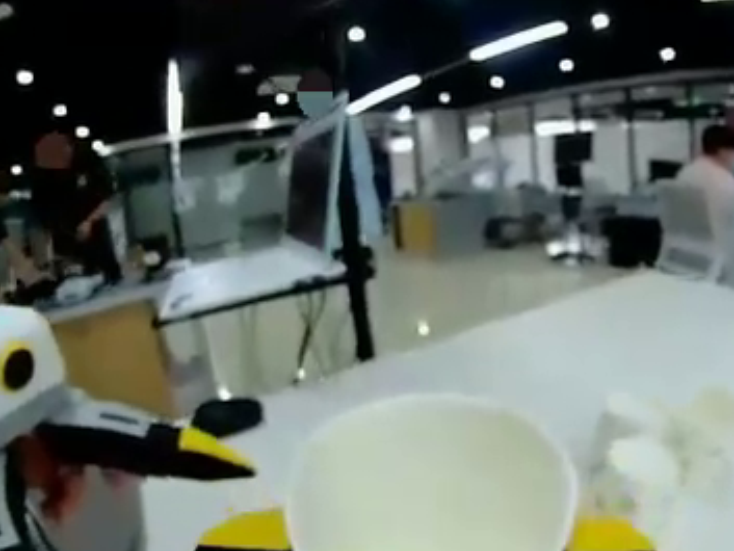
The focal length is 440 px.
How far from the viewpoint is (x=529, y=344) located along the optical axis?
2.152ft

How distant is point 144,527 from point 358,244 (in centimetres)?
56.6

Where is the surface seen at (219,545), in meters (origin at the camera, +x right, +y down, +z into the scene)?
(-0.032, 0.054, 0.075)

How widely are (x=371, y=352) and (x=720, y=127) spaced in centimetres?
225.7

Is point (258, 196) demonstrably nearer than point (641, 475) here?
No

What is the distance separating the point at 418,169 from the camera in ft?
18.340

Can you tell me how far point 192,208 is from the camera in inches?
220.57

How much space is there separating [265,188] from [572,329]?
565.1cm

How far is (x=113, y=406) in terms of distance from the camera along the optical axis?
9.40 inches

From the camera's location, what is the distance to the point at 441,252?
5.137 m

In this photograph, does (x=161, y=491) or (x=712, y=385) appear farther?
(x=712, y=385)

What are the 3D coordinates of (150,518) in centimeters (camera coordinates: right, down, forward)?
(-21.8, 22.6, 34.3)

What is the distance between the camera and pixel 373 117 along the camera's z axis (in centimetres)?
551.6

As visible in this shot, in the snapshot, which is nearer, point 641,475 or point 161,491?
point 641,475

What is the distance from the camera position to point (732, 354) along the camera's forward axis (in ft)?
1.600

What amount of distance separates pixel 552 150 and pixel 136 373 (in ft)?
14.682

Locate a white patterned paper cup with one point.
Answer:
[431, 531]

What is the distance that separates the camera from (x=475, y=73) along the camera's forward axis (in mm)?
5165
